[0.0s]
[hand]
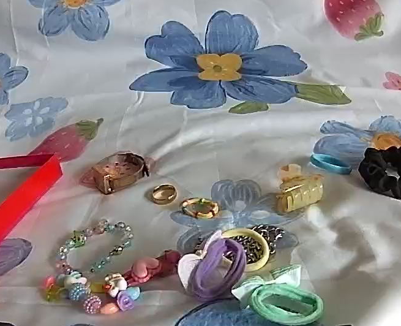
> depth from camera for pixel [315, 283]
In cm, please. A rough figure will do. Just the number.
23
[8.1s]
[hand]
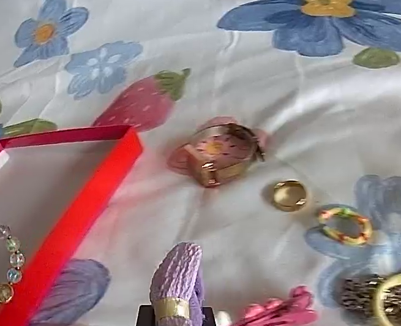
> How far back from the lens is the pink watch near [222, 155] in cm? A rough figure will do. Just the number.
30
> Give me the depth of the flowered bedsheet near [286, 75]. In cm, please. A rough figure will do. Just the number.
35
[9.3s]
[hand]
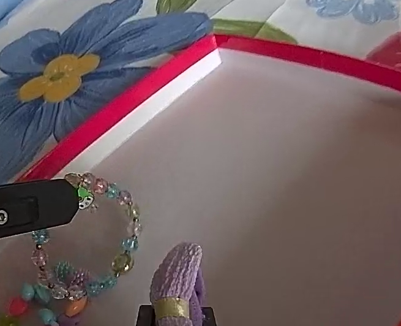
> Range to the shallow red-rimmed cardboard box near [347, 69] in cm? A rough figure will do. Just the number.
23
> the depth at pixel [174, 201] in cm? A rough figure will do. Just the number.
20
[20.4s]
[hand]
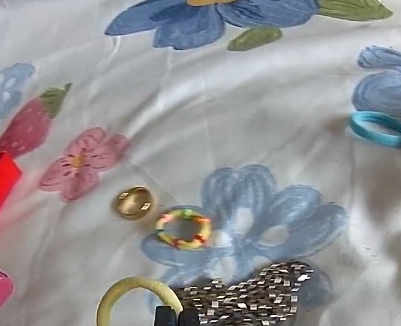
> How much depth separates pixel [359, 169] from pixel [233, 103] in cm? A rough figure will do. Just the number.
7
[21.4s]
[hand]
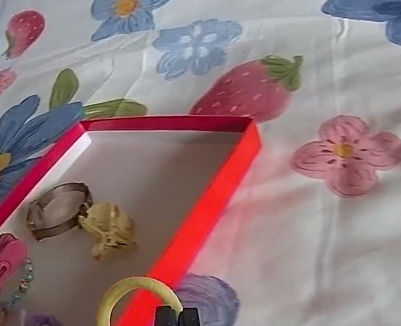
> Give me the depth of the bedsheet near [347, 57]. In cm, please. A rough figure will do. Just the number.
34
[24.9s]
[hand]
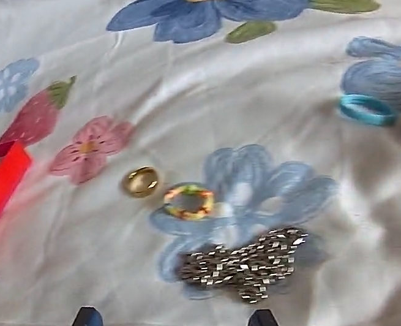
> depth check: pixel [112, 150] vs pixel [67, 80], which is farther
pixel [67, 80]
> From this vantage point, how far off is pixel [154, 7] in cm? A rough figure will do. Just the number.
48
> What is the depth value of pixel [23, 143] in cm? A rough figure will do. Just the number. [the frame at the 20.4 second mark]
36
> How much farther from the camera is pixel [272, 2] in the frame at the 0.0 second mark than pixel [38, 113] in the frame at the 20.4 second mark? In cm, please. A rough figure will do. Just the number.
26
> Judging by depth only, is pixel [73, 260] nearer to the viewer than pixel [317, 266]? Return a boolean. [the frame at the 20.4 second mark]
false
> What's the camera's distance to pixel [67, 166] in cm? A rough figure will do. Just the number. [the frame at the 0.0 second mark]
43
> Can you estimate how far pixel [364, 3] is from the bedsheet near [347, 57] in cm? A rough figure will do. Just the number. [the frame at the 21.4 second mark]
13
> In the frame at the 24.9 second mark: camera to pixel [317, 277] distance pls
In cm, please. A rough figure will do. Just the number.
17
